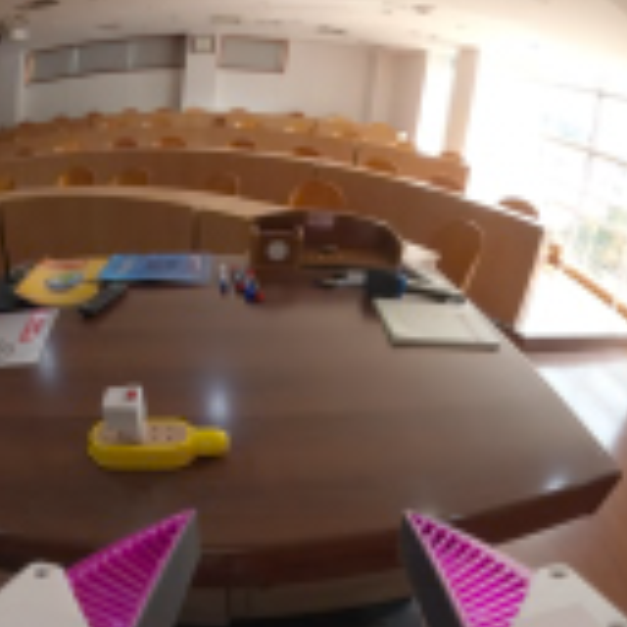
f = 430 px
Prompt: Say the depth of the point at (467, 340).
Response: 2.9 feet

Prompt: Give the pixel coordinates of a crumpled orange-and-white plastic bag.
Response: I don't see the crumpled orange-and-white plastic bag anywhere in the frame.

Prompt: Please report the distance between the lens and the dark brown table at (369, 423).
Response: 2.0 feet

